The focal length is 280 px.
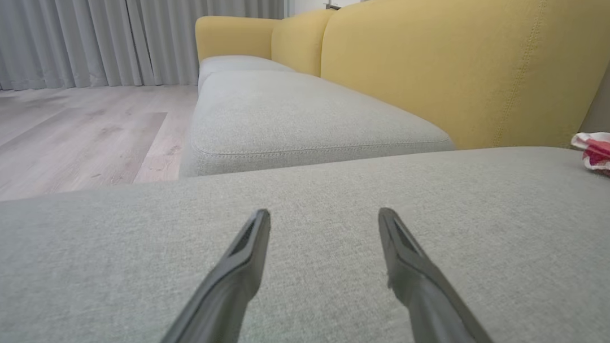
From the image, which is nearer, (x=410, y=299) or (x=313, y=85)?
(x=410, y=299)

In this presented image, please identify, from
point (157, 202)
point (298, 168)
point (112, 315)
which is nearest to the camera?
point (112, 315)

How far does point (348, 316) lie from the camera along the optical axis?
0.117 m

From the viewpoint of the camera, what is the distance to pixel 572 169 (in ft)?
1.022

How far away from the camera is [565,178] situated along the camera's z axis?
27.7cm

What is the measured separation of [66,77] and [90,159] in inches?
93.18

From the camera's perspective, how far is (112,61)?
9.809 ft

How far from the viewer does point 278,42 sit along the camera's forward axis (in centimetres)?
225.7

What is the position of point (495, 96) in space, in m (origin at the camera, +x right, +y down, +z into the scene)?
(0.407, -0.162, 0.571)

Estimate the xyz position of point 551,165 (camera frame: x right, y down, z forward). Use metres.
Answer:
(0.308, -0.008, 0.320)

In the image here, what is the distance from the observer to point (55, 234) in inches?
7.00

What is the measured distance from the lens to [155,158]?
128.2 cm

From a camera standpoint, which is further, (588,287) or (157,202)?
(157,202)

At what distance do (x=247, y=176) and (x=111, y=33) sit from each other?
3495mm

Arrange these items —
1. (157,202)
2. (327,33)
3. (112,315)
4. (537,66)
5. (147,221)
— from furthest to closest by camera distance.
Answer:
(327,33) > (537,66) > (157,202) > (147,221) > (112,315)

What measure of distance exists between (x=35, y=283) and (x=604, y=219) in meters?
0.382

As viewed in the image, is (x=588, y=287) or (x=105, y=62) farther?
(x=105, y=62)

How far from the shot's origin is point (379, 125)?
56.1 cm

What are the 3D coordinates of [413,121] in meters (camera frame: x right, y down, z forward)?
(0.243, -0.112, 0.616)

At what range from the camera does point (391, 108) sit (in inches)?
28.87

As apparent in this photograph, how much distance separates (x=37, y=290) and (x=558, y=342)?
0.799 feet

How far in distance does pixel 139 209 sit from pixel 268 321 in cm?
14.6

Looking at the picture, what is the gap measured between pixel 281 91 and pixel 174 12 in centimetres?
293.4
